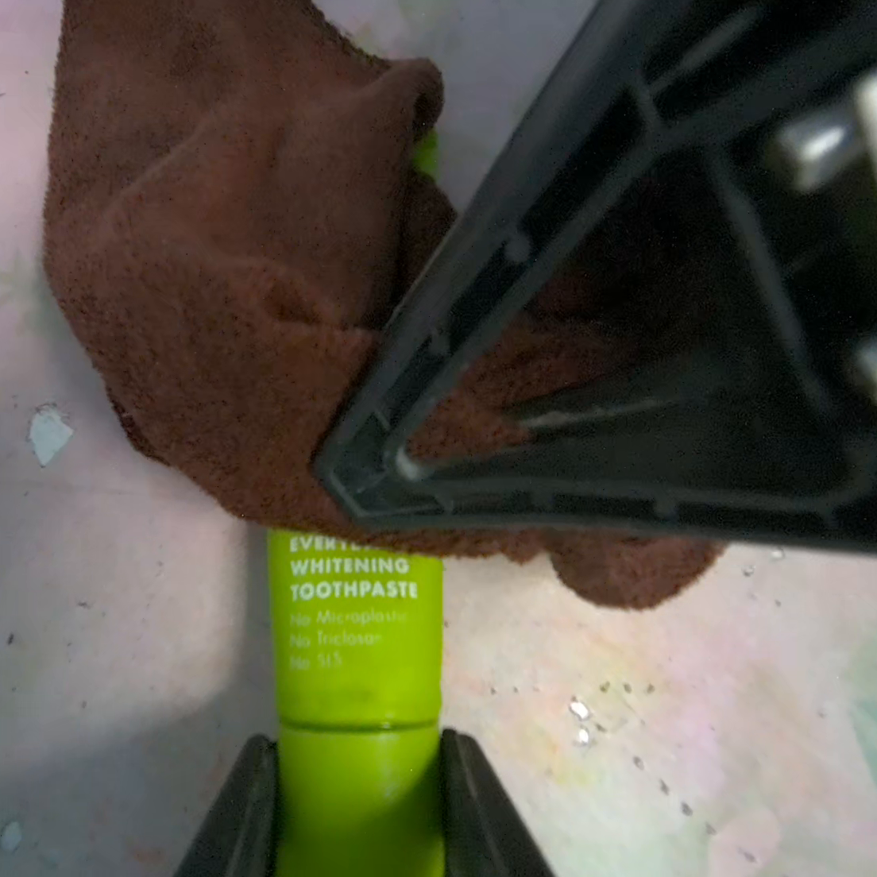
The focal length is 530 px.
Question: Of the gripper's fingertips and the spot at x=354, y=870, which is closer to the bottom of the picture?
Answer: the spot at x=354, y=870

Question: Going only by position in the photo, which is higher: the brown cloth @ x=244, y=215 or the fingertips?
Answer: the brown cloth @ x=244, y=215

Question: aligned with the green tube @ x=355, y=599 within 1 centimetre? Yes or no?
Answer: no

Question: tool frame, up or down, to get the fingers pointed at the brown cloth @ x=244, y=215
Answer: up

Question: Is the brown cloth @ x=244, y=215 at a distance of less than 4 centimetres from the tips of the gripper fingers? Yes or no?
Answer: no

